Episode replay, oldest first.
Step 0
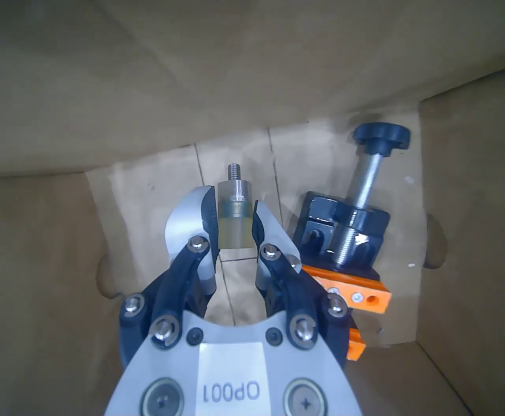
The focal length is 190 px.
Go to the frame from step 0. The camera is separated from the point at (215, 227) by 11 cm.
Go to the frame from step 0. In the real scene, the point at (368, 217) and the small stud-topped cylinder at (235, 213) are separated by 9 cm, point to point.
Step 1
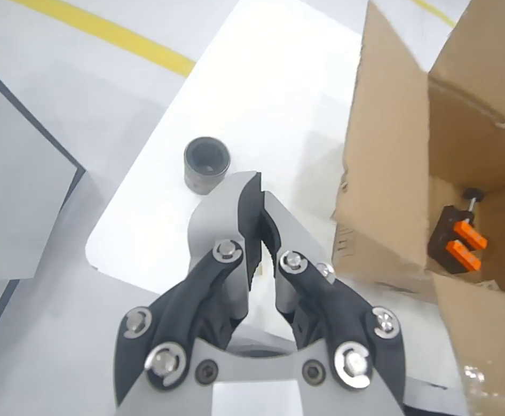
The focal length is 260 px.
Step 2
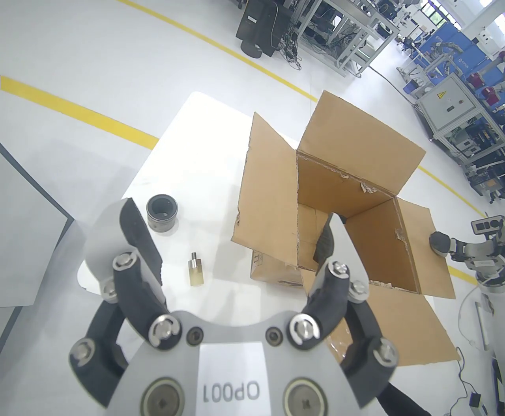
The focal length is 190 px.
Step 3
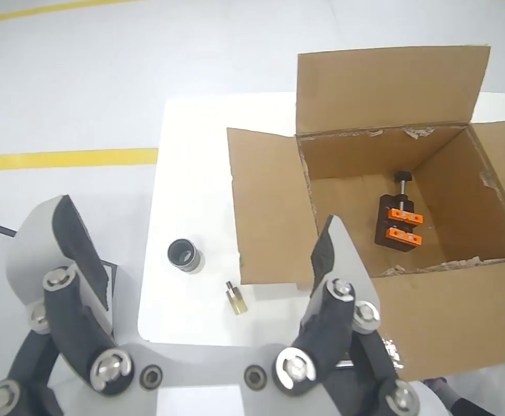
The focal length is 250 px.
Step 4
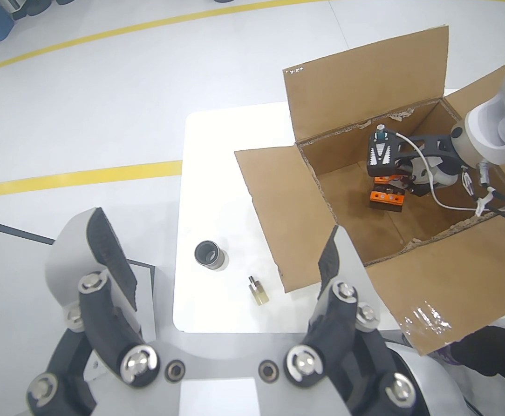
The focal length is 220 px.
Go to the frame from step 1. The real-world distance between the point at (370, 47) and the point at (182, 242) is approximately 29 cm.
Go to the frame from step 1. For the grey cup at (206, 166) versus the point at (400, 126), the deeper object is the grey cup at (206, 166).
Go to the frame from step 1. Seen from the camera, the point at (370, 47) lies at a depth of 20 cm.
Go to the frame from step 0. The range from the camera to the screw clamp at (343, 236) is 13 cm.
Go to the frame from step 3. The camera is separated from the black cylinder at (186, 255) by 45 cm.
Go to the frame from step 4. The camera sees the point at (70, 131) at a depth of 141 cm.
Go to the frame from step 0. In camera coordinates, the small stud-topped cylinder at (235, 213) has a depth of 12 cm.
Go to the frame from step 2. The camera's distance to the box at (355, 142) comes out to 38 cm.
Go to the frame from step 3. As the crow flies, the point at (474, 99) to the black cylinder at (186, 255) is 55 cm.
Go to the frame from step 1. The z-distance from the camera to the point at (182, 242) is 33 cm.
